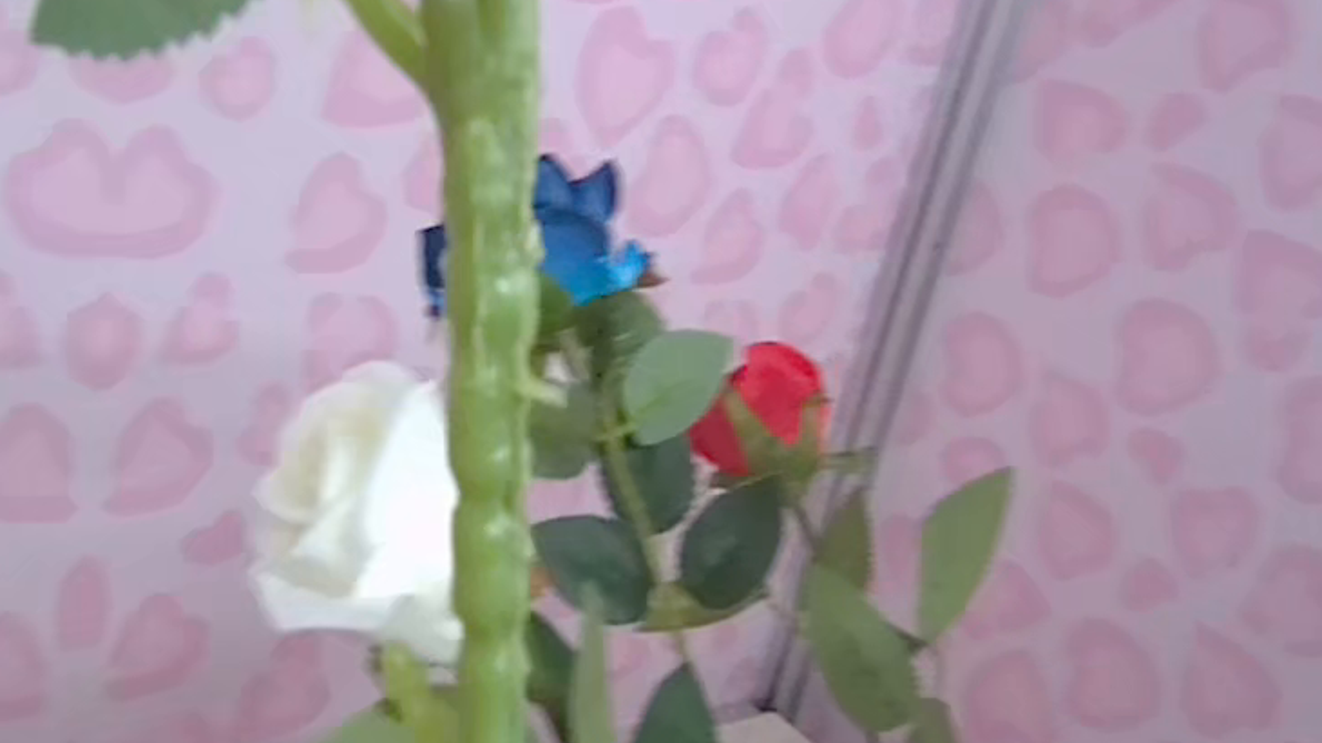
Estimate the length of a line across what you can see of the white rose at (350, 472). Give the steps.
Real size ~ 4.8 cm
Endpoints: (347, 371), (357, 634)
Size in pixels = sqrt((357 - 347)**2 + (634 - 371)**2) = 263 px
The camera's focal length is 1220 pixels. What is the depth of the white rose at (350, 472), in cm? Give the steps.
Distance from the camera = focal length * real size / size in pixels = 1220 * 4.8 / 263 = 22.3 cm
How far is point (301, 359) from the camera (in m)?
0.679
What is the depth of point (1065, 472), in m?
0.854
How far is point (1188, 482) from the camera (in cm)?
78.8
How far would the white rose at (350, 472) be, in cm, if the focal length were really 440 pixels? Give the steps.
Distance from the camera = focal length * real size / size in pixels = 440 * 4.8 / 263 = 8.0 cm
